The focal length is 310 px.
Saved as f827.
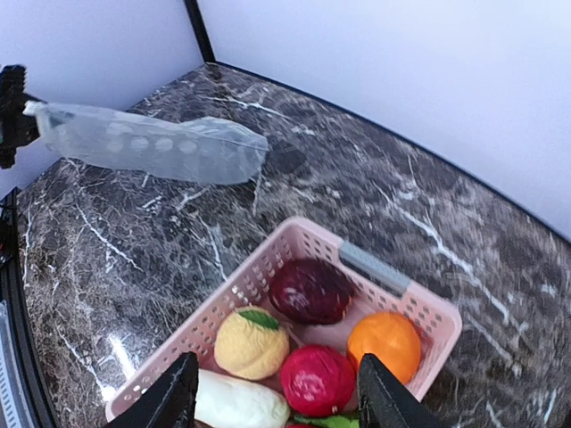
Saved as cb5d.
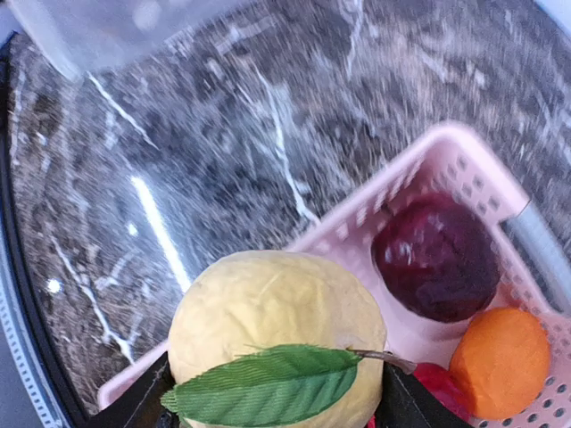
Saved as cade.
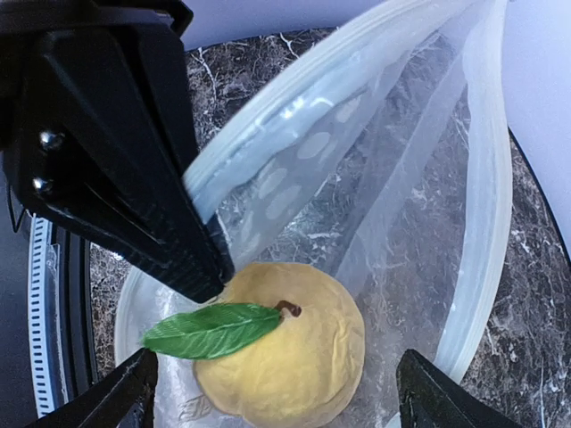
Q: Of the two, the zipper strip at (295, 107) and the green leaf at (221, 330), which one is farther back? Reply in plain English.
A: Between the zipper strip at (295, 107) and the green leaf at (221, 330), the more distant from the lens is the green leaf.
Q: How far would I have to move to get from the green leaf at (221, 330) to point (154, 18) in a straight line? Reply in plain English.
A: Measured point to point, the green leaf at (221, 330) and point (154, 18) are 0.099 m apart.
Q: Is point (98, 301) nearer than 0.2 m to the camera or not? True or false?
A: false
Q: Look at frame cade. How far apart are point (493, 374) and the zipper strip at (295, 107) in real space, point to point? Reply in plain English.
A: The Euclidean distance from point (493, 374) to the zipper strip at (295, 107) measures 0.416 m.
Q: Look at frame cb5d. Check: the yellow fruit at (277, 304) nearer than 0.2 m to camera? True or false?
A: true
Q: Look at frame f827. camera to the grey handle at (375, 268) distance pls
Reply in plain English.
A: The distance from the camera to the grey handle at (375, 268) comes out to 0.276 m.
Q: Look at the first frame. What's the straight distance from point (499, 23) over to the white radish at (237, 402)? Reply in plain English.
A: The Euclidean distance from point (499, 23) to the white radish at (237, 402) measures 0.523 m.
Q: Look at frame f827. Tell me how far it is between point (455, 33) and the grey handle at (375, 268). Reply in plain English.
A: The distance of point (455, 33) from the grey handle at (375, 268) is about 0.340 m.
